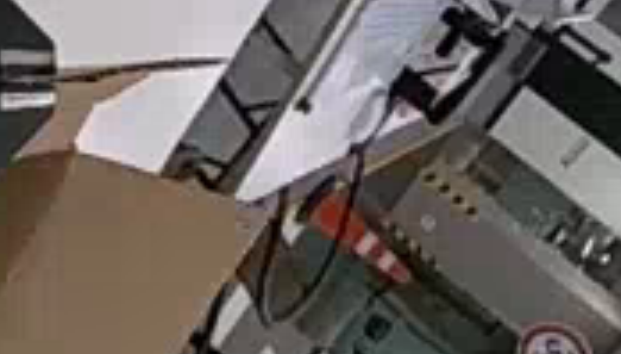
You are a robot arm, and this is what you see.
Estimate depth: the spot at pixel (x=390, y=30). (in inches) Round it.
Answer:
47 inches
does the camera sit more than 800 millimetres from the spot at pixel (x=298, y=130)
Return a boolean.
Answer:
true
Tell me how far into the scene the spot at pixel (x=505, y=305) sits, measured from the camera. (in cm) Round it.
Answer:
811 centimetres
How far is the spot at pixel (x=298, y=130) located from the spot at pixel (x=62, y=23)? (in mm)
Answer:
802 millimetres
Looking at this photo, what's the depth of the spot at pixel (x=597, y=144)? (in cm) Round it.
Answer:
957 centimetres
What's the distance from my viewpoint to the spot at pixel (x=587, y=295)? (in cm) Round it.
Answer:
790 centimetres
